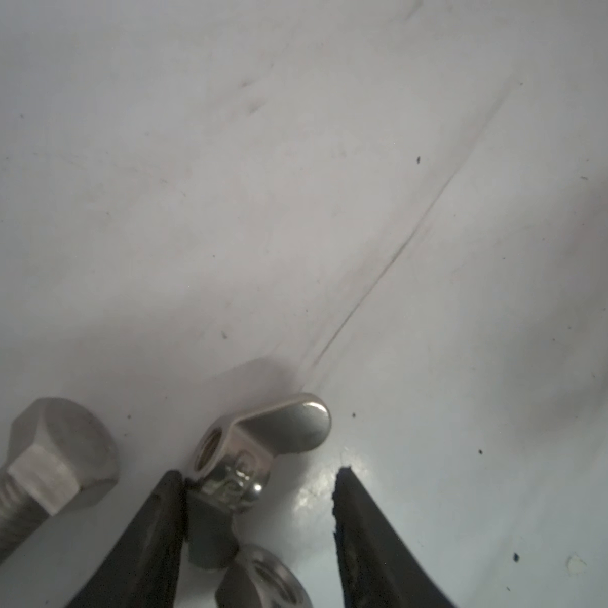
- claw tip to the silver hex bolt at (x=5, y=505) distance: 0.059 metres
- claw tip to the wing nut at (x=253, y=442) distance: 0.014 metres
